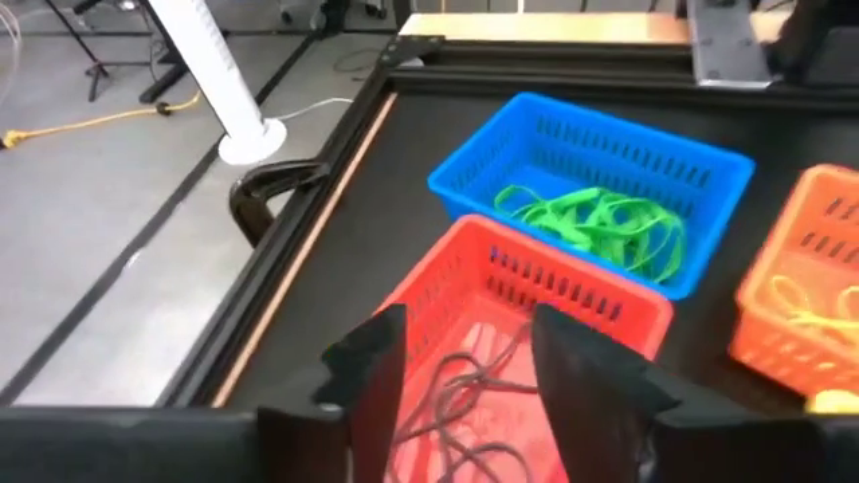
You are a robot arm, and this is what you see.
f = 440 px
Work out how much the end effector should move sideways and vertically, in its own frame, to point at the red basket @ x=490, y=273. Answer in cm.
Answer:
2.3 cm to the right / 4.8 cm down
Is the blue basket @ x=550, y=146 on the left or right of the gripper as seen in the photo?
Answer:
right
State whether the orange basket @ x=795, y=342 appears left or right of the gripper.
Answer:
right
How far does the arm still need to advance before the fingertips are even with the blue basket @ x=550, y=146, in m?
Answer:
0.228 m
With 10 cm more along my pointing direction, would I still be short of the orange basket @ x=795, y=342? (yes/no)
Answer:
no
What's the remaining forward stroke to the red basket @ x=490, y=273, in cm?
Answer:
14.0 cm
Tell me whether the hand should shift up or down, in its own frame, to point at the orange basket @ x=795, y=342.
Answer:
down
